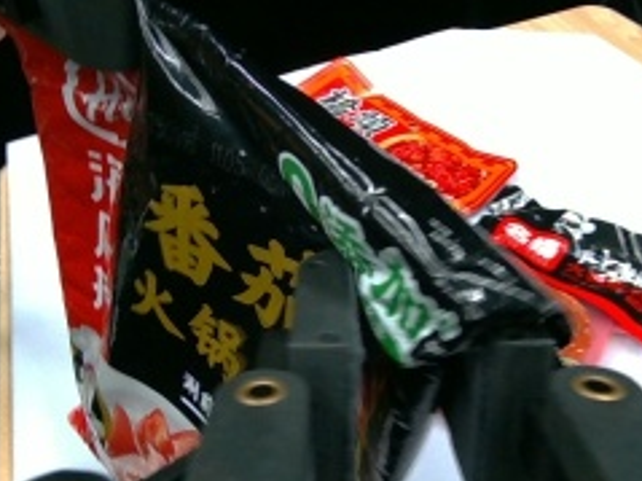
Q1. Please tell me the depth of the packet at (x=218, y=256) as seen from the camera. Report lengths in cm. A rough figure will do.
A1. around 13 cm

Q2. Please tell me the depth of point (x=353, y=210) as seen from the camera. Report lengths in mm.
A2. around 87 mm

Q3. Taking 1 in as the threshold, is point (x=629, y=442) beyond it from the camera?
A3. yes

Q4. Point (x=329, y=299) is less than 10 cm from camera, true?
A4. yes

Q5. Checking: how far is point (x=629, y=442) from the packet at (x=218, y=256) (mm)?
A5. around 88 mm

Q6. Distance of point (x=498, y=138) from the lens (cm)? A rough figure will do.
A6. around 43 cm

